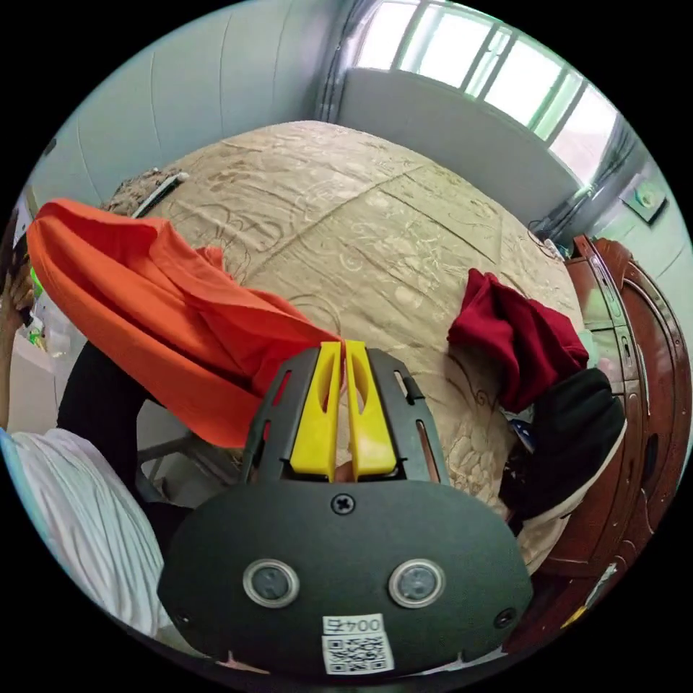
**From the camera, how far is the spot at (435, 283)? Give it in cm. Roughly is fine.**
~51 centimeters

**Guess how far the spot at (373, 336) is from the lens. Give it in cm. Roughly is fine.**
~42 centimeters

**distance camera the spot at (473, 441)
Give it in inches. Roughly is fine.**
~15 inches

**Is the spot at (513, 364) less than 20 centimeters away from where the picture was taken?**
No

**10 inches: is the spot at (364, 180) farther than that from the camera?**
Yes

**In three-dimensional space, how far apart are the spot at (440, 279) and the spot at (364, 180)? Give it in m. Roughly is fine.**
~0.54 meters

